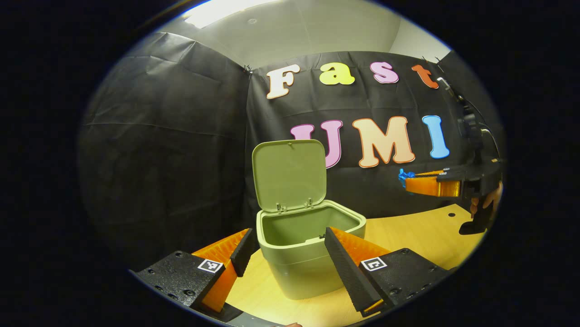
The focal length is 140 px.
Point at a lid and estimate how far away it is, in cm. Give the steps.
Position in the image: (288, 161)
Edge pixels: (253, 178), (325, 171)
Size in the image = sqrt((325 - 253)^2 + (178 - 171)^2) = 72 px
True size: about 18.8 cm
Depth = focal length * true size / size in the image = 140 * 18.8 / 72 = 36.6 cm
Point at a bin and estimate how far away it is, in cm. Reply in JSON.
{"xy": [295, 217], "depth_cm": 37.9}
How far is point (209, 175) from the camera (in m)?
0.627
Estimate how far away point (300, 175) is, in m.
0.363
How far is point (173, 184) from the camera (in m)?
0.437
